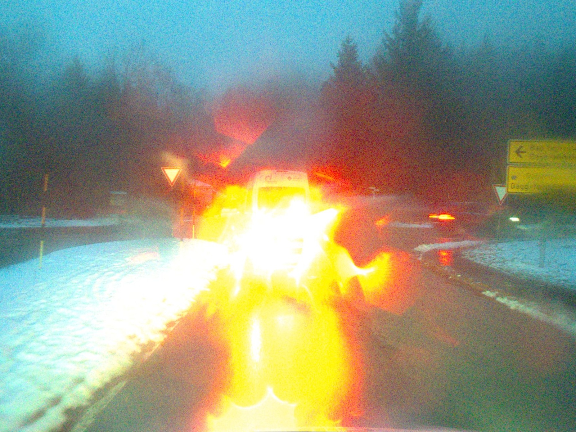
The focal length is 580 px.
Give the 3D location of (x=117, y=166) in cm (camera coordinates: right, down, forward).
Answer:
(-667, -185, 2282)

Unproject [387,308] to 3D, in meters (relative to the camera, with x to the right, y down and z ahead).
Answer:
(1.59, 1.41, 9.26)

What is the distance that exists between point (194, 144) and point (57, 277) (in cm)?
1336

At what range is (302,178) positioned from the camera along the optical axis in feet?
62.7

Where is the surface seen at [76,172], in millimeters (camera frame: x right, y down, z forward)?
(-17011, -3341, 46920)

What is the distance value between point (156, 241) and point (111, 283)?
37.6ft

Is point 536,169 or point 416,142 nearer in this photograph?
point 536,169

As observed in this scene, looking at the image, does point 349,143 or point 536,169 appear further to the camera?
point 349,143

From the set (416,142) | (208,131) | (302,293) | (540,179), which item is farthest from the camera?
(416,142)

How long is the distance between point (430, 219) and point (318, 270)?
2127 centimetres

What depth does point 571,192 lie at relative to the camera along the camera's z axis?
47.9ft

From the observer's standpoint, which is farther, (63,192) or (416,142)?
(416,142)

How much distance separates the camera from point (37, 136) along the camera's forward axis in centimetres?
4052

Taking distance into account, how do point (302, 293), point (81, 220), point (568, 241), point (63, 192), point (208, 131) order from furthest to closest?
1. point (63, 192)
2. point (81, 220)
3. point (568, 241)
4. point (208, 131)
5. point (302, 293)

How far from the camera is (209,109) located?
23257 mm

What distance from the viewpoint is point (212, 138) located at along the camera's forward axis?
23472 millimetres

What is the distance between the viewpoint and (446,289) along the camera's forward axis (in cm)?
1142

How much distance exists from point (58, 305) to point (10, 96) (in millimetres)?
36318

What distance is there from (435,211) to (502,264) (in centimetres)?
1545

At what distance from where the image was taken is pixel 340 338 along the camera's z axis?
23.4 feet

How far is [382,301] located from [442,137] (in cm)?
5106

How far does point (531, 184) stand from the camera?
48.6 ft

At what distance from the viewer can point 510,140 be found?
48.8 ft
